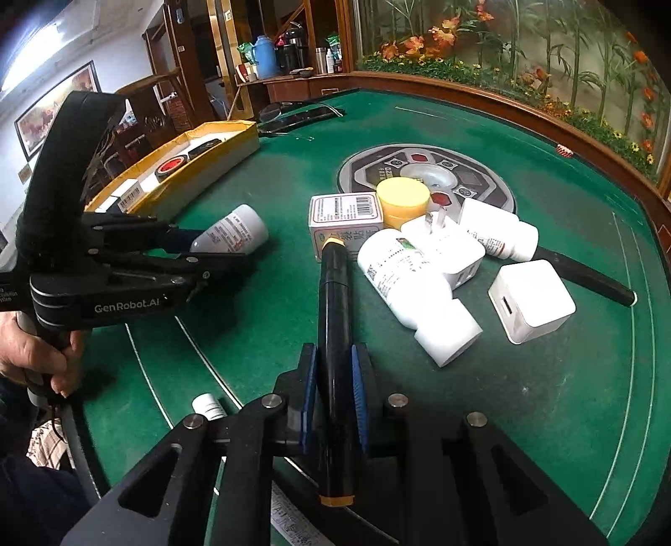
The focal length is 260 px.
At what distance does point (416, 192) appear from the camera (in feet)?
0.564

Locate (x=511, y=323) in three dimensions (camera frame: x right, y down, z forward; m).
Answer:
(0.106, 0.024, 0.126)

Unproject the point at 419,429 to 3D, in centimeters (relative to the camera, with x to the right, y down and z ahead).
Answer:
(2.5, 4.3, 6.4)

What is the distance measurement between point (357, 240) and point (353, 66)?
1.545 metres

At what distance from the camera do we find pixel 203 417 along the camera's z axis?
6.7cm

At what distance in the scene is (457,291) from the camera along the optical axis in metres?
0.155

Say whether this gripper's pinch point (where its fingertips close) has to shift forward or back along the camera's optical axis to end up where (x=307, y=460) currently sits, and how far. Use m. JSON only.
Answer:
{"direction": "back", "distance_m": 0.026}

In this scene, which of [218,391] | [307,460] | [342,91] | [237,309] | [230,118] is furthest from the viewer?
[230,118]

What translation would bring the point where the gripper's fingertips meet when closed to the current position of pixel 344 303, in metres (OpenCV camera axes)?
(0.004, -0.026, 0.005)

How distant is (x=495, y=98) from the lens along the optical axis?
29.08 inches

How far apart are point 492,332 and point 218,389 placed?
0.165m

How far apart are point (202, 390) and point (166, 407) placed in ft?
0.099

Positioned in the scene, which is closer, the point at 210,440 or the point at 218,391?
the point at 210,440

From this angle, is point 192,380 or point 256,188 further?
point 256,188

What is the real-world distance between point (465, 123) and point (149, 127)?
98.0 centimetres

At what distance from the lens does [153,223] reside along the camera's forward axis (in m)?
0.154

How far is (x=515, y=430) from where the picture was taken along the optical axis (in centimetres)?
9.6

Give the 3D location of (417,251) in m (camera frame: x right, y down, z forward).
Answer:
(0.046, -0.017, 0.139)

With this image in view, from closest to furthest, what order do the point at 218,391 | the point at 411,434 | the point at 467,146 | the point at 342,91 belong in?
1. the point at 411,434
2. the point at 218,391
3. the point at 467,146
4. the point at 342,91

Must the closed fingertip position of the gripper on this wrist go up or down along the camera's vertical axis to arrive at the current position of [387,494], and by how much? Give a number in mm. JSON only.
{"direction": "down", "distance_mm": 62}

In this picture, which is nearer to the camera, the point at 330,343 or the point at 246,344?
the point at 330,343

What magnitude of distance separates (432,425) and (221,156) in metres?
0.340

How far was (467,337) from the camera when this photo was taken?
107 millimetres

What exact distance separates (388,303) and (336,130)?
1.110 feet

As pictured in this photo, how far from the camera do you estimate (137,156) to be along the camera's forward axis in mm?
2614

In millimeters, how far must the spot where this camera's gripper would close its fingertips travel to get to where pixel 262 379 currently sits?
44

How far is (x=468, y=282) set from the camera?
0.159m
